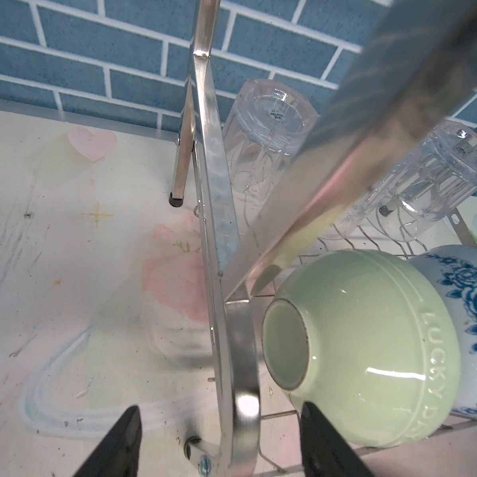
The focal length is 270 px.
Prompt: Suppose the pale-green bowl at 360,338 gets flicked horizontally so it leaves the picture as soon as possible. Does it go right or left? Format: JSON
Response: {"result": "right"}

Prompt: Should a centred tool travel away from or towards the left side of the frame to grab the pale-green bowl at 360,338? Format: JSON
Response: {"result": "away from"}

